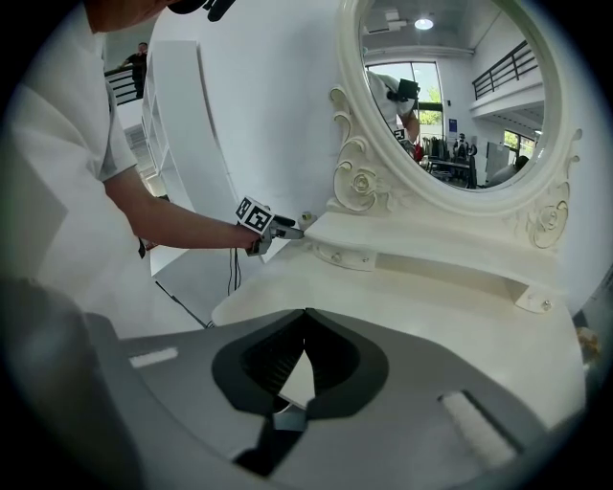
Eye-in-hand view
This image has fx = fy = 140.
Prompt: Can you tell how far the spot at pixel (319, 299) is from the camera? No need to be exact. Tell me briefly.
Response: Roughly 13 inches from the viewpoint.

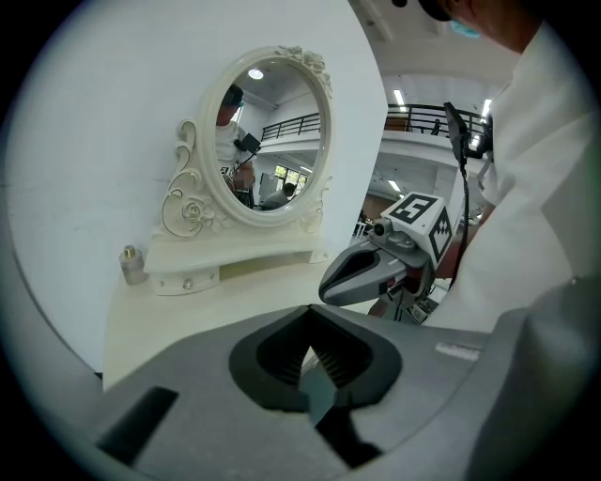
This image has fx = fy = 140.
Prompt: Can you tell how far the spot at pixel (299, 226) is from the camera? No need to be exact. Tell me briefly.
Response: Roughly 27 inches from the viewpoint.

